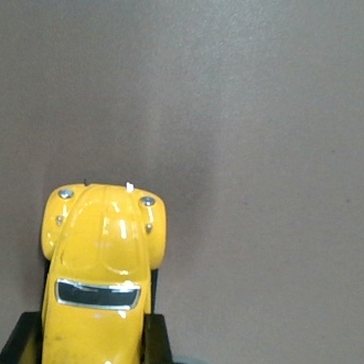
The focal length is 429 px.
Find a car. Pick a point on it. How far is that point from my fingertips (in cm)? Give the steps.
Where the fingertips would meet: at (94, 337), depth ≈ 16.4 cm
Car: at (97, 302), depth ≈ 14.7 cm
Ahead = object depth − fingertip depth = 14.7 − 16.4 = -1.7 cm
Right of the fingertips ≈ 0.2 cm
Down from the fingertips ≈ -1.8 cm
Distance = √(ahead² + right² + down²) = √((-1.7)² + 0.2² + (-1.8)²) = 2.5 cm
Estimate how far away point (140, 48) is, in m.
0.176
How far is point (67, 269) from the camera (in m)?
0.152
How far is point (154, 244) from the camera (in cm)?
16.0
